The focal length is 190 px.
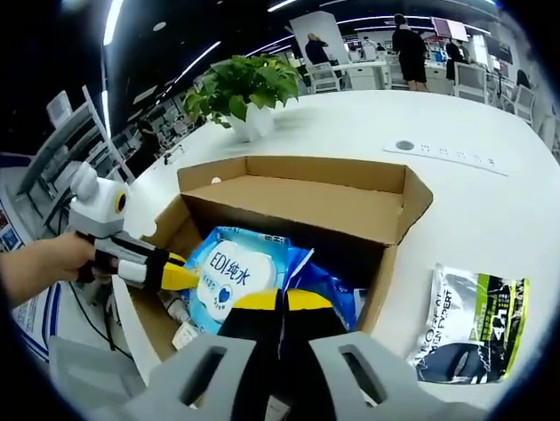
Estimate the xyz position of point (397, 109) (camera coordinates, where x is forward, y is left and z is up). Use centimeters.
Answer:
(44.2, -37.2, 31.9)

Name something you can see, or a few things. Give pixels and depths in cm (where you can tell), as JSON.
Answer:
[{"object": "socket panel", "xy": [441, 155]}, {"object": "open cardboard shoe box", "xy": [299, 206]}, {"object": "potted plant", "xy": [242, 85], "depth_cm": 42.8}]

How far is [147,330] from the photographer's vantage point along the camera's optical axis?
0.11m

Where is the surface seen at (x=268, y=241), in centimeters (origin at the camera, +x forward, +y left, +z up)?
(15.8, 0.9, -2.6)

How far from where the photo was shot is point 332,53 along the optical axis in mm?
3567

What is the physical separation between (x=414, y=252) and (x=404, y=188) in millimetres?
79

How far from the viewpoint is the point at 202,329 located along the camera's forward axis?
0.14 meters

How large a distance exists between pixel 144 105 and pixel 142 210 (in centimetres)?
646.6

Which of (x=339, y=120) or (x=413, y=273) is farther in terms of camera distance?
(x=339, y=120)

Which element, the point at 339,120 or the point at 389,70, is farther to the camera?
the point at 389,70

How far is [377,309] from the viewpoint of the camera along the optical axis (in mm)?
78

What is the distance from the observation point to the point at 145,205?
59.7cm

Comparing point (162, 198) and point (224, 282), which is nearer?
point (224, 282)

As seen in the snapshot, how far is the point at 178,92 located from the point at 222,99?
6541 millimetres

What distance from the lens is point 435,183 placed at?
0.21 meters

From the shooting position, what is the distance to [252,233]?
17.3 cm

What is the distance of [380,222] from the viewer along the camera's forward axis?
0.13 m

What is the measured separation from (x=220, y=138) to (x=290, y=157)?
64.3cm
